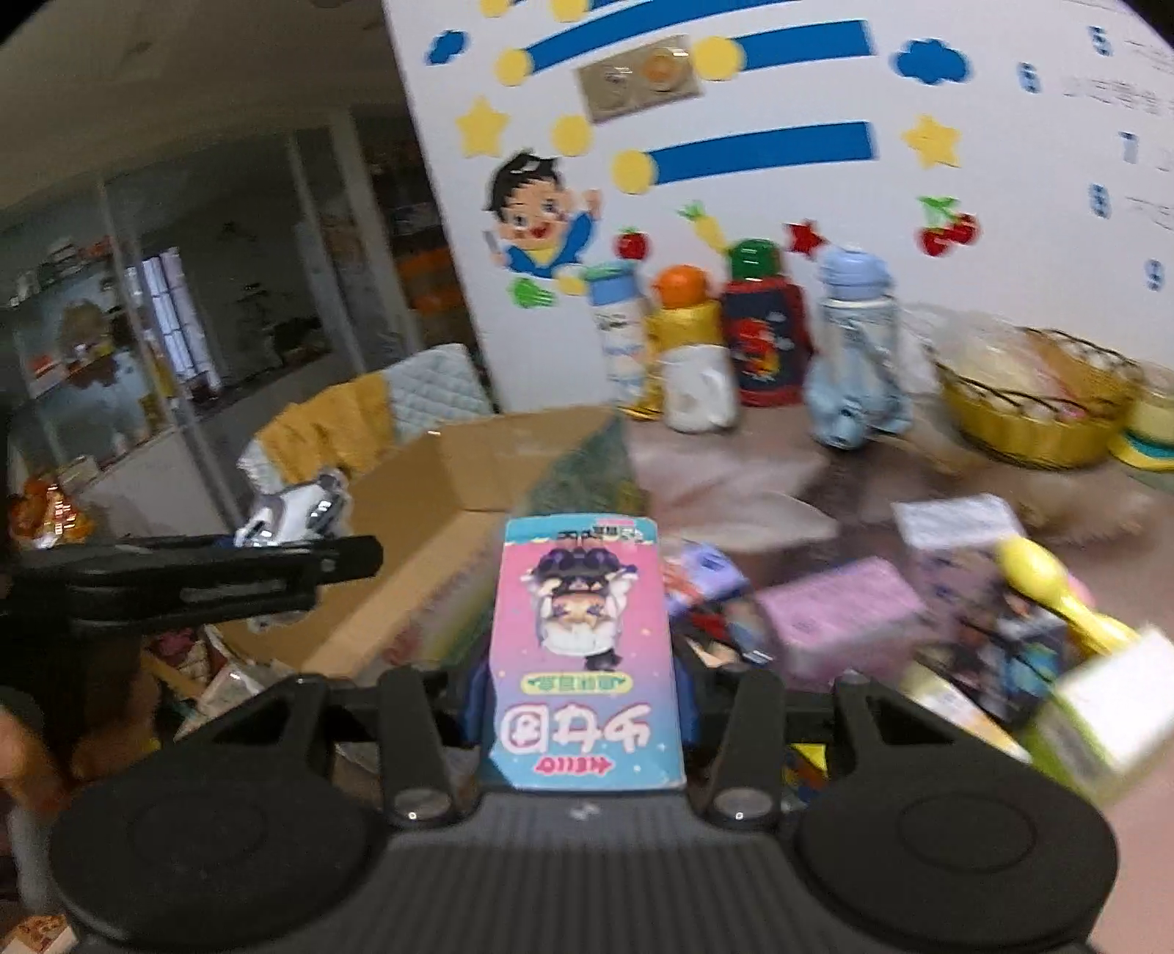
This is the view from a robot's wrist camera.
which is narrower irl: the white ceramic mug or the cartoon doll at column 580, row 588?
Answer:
The cartoon doll
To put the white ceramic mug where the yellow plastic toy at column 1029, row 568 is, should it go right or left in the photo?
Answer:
Right
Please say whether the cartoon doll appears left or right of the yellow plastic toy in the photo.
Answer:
Left
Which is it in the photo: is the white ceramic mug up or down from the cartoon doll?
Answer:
Up
